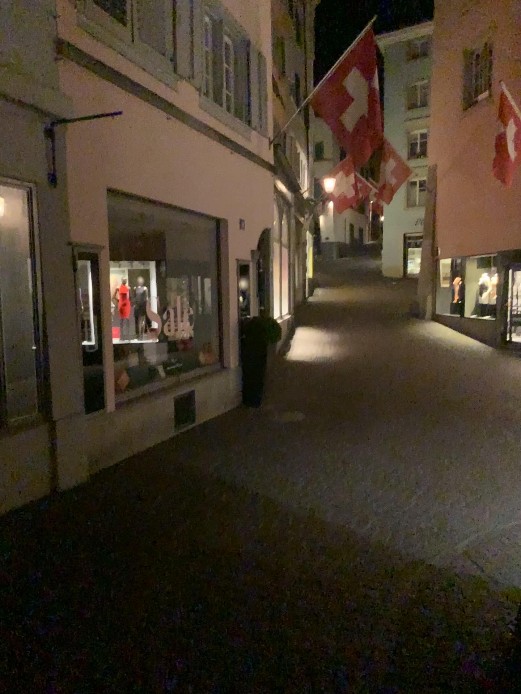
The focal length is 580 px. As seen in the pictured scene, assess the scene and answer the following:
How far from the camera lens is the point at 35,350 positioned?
4.57m

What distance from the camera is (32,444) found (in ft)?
14.7

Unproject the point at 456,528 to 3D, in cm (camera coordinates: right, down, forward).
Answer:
(152, 146, 448)

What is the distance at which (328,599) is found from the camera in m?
3.27

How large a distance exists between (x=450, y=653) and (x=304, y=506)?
2.01 metres

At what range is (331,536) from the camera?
13.8ft

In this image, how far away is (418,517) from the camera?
15.2 ft

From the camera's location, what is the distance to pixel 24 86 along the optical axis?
14.2ft

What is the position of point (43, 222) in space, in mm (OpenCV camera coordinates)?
(-1713, -930, 4602)

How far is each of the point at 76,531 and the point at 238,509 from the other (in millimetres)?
1244

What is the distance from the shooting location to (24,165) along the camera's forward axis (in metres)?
4.40

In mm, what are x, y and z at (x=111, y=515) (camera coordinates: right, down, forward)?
(-1080, 1282, 4230)

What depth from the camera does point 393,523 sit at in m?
4.53

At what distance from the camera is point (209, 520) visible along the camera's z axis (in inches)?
168

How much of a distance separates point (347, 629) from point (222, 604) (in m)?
0.67
